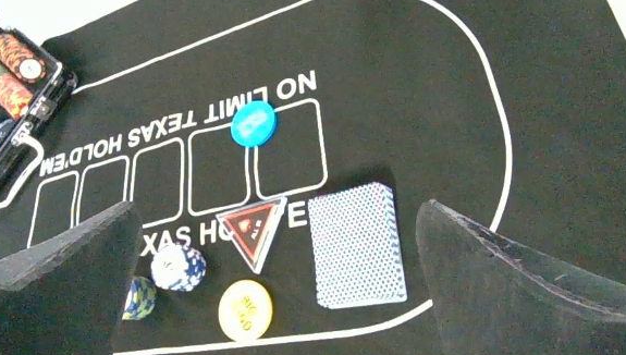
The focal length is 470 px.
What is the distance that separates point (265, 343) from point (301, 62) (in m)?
0.271

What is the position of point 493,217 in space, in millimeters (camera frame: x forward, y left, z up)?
(358, -133, -29)

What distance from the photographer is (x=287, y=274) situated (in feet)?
1.325

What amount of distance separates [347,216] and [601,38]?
0.239 meters

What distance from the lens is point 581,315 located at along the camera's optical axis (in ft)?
0.242

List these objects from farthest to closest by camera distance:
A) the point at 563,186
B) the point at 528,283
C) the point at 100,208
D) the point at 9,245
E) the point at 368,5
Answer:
the point at 9,245 → the point at 100,208 → the point at 368,5 → the point at 563,186 → the point at 528,283

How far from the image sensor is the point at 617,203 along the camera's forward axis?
331 millimetres

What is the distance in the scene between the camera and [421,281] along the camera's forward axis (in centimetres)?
36.2

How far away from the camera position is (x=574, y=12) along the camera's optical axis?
1.271 feet

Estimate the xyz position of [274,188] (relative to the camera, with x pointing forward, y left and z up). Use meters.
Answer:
(0.439, 0.036, -0.010)

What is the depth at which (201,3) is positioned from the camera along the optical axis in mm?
573

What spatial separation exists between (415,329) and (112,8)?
1.933 feet

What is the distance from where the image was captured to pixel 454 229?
4.90 inches

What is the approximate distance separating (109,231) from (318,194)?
30.0 cm

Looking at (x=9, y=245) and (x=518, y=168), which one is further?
(x=9, y=245)

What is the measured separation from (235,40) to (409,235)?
30.1 cm

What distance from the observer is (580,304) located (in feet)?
0.249

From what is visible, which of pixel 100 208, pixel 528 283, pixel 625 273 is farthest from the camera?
pixel 100 208

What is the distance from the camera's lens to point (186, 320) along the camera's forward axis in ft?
1.397

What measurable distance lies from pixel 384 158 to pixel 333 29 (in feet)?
0.515

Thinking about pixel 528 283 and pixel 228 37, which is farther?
pixel 228 37

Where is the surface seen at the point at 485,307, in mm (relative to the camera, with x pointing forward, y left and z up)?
(108, -38, -29)

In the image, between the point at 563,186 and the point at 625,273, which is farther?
the point at 563,186
